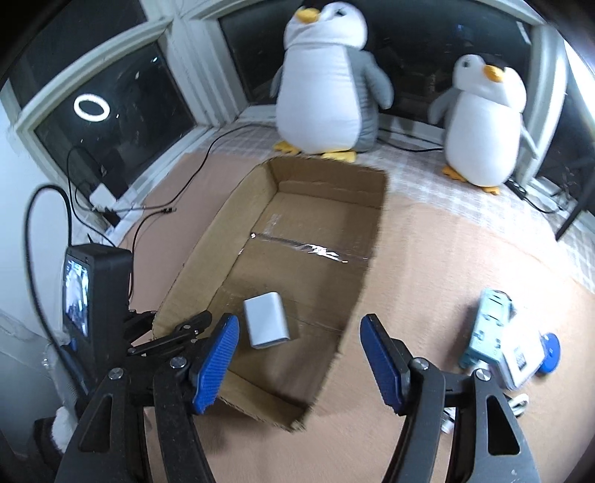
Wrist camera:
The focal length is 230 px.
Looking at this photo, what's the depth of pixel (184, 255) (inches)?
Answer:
12.3
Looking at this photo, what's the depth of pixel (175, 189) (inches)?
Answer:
16.2
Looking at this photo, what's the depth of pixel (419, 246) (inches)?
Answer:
9.6
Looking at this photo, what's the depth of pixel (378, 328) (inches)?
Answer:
3.9
